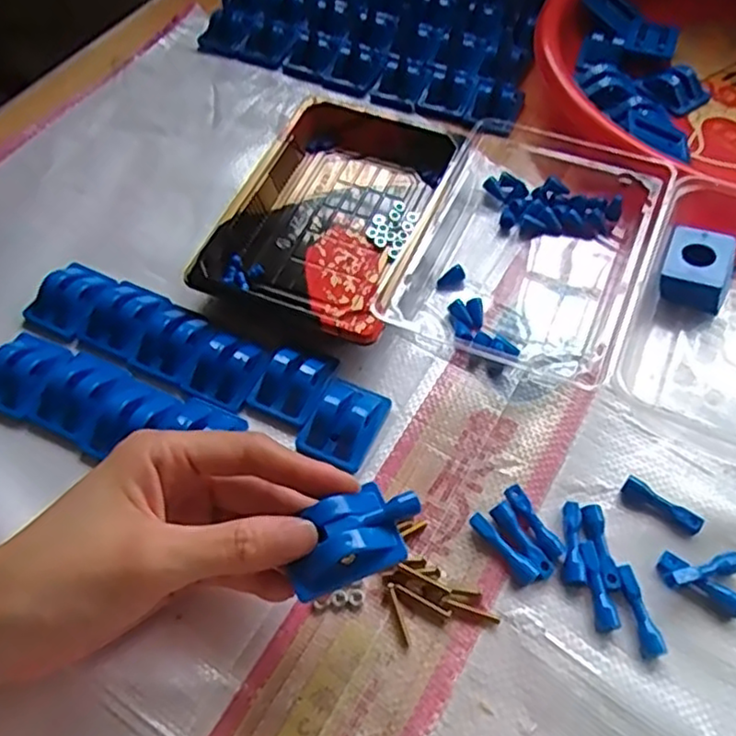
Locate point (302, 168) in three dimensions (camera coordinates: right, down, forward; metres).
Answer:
(-0.042, -0.128, 0.438)

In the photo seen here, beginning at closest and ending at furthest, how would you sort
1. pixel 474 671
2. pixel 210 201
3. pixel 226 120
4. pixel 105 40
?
pixel 474 671, pixel 210 201, pixel 226 120, pixel 105 40

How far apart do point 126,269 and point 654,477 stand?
1.010ft

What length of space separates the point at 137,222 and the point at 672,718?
378 millimetres

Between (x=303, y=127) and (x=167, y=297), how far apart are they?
0.144m

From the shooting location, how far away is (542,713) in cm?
27.2

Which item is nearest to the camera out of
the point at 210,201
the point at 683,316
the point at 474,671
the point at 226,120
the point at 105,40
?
the point at 474,671

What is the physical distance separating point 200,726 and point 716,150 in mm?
457

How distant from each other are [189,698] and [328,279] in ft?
0.733

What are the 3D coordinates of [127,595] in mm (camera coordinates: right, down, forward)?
(-83, 78, 234)

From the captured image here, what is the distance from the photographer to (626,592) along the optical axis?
0.291 metres

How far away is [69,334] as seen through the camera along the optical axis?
36.9cm

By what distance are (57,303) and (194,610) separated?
0.188 metres

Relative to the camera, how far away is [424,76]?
0.488 meters

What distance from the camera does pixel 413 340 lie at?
371 millimetres

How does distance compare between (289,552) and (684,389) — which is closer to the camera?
(289,552)

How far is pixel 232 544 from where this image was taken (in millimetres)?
244

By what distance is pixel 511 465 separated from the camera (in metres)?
0.330

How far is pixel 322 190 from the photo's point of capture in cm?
43.2

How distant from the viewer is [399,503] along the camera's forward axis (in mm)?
260

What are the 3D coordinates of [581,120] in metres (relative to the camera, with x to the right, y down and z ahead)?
(0.139, -0.161, 0.441)

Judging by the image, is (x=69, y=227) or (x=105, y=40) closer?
(x=69, y=227)

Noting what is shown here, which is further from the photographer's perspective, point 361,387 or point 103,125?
point 103,125
